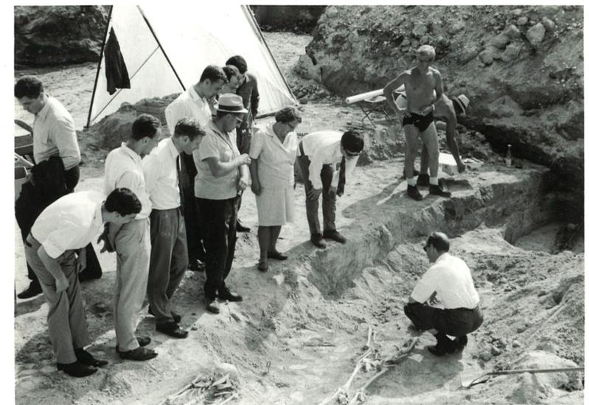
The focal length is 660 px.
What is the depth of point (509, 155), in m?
9.680
